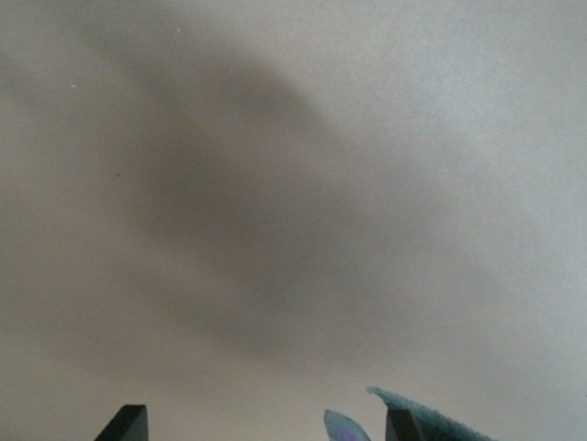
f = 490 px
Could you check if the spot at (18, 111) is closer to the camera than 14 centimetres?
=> No
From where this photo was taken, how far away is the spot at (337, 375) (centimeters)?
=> 45.6
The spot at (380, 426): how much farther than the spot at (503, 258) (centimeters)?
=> 9.8
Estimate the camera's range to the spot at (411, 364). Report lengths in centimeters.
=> 45.9
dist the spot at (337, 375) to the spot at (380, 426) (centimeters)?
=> 9.9
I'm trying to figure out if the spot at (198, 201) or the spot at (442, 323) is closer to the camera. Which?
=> spot at (198, 201)
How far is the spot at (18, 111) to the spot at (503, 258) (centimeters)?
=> 37.1
